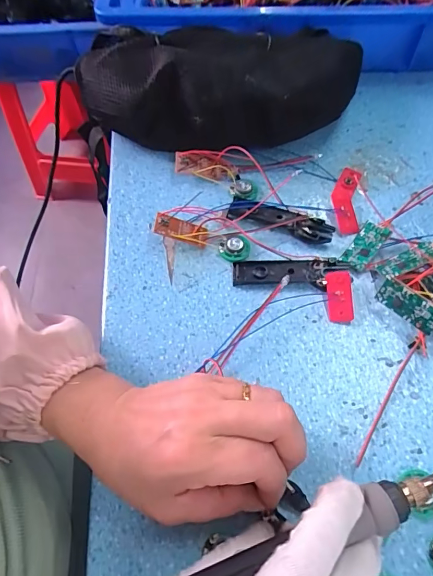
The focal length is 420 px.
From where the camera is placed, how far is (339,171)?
15.53 inches

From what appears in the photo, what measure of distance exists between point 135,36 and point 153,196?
6.14 inches

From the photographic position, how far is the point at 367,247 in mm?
341

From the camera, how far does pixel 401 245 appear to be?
340 millimetres

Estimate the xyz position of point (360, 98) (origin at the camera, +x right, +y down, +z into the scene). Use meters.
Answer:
(0.158, -0.209, 0.457)

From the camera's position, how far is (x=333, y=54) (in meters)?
0.396

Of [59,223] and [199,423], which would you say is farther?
[59,223]

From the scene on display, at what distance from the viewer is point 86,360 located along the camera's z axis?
26.0 cm

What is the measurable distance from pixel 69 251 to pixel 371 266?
99.9 cm

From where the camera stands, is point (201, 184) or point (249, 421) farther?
point (201, 184)

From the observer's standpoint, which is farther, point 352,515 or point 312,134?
point 312,134

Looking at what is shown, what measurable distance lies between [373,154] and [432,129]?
7.4 cm

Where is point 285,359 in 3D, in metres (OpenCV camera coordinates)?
(0.050, 0.051, 0.300)

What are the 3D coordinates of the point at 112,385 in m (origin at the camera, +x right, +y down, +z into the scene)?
(-0.064, 0.061, 0.258)

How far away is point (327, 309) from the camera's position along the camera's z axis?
0.317 meters

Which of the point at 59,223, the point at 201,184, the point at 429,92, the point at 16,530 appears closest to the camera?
the point at 16,530

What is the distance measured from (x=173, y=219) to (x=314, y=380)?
0.175m

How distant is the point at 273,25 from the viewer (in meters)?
0.408

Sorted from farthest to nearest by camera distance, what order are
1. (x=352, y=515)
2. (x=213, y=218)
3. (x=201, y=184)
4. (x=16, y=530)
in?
(x=201, y=184) > (x=213, y=218) > (x=16, y=530) > (x=352, y=515)

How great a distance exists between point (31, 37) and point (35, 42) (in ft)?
0.035

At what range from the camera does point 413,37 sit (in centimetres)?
43.1

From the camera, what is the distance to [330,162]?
1.334 feet

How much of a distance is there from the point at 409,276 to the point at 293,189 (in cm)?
13.1
